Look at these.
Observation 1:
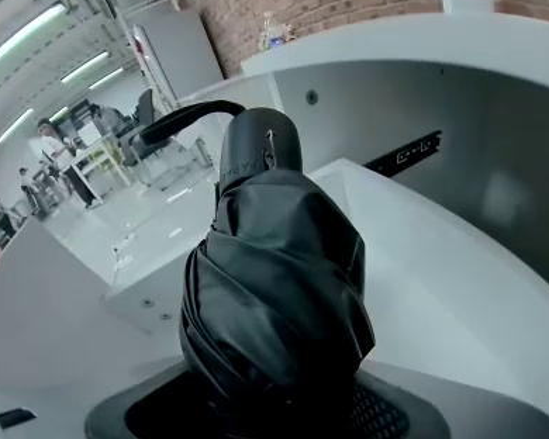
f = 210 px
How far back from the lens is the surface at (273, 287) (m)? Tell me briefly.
The surface at (273, 287) sits about 0.068 m away.
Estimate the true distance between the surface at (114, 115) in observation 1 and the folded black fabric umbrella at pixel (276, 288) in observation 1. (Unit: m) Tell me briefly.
About 4.906 m.
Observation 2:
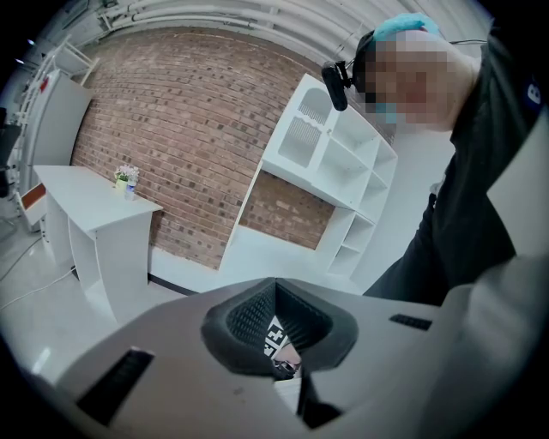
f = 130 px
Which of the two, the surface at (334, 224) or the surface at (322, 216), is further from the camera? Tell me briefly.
The surface at (322, 216) is more distant.
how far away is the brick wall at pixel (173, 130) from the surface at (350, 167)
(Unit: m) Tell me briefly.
roughly 1.431 m
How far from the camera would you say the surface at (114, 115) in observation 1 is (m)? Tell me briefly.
Depth: 3.341 m.
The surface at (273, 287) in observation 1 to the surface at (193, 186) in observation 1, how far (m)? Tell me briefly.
Somewhere around 2.038 m.
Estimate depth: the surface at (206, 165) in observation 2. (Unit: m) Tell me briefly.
Its depth is about 0.850 m.
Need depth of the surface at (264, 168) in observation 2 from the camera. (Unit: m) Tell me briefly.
Close to 0.862 m.
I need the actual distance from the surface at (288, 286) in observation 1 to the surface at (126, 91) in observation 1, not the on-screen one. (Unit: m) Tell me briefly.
About 5.709 m apart.
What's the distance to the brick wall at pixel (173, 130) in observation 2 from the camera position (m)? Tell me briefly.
That's 0.720 m.
